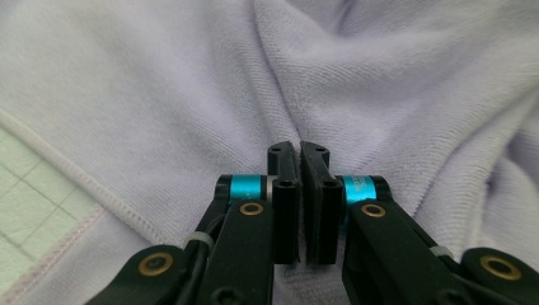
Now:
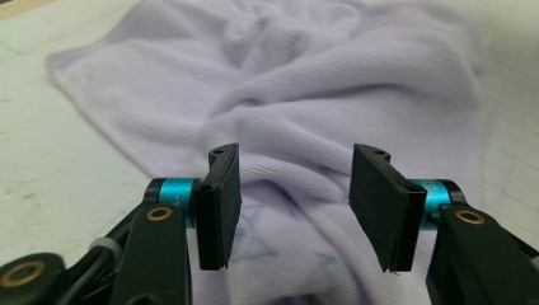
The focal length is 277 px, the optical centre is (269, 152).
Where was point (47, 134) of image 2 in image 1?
out of view
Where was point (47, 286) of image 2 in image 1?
on the gripper
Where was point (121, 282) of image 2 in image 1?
on the gripper
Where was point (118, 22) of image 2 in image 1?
out of view
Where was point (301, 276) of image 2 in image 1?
hidden
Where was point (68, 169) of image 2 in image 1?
out of view
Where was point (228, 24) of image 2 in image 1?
out of view
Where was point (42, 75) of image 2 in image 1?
out of view
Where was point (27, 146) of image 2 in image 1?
out of view
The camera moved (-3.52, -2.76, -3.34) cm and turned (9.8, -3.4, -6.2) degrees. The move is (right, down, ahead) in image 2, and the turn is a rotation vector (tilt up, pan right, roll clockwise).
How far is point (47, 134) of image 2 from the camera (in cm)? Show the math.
Same point in image 1: out of view, so can't triangulate
Estimated depth ≈ 20.1 cm
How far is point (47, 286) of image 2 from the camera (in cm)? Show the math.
Same point in image 1: it moves with the camera, so can't triangulate
Estimated depth ≈ 5.1 cm
